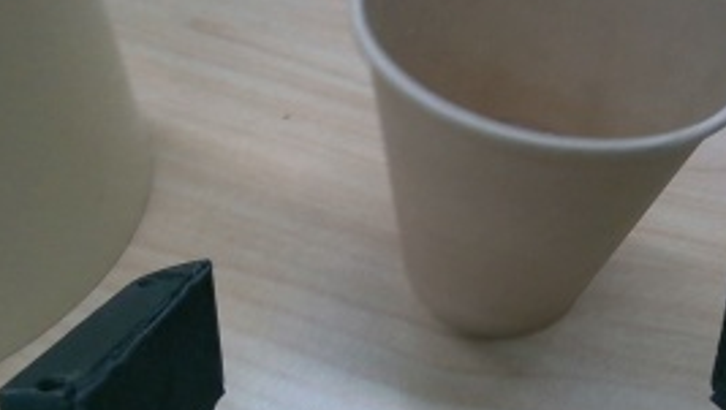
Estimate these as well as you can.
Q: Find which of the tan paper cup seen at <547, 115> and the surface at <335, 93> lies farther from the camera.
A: The farther one is the surface at <335, 93>.
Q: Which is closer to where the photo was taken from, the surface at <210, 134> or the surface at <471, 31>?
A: The surface at <471, 31> is in front.
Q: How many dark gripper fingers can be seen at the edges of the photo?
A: Two
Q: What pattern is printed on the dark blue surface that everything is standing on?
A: It's not dark blue; it's pale wood grain.
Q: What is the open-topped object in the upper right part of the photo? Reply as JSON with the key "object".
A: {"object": "paper cup"}
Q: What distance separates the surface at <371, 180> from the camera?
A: Estimated at 192 millimeters.
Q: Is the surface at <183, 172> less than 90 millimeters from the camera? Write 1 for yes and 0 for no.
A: 0
